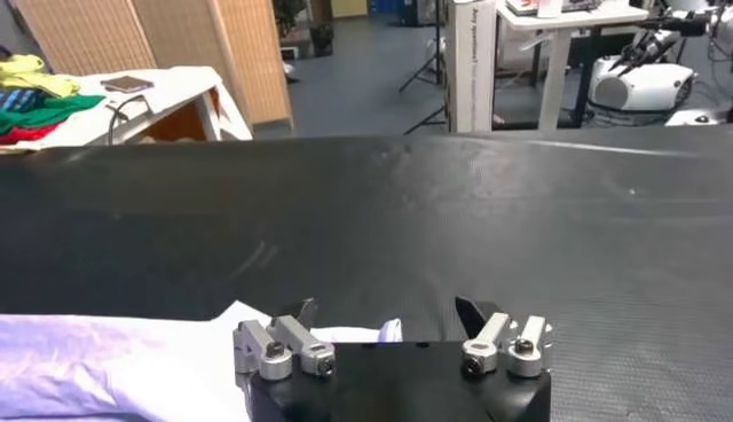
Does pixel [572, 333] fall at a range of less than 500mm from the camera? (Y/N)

Y

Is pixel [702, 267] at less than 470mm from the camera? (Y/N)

Y

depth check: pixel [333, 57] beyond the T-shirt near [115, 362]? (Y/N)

Y

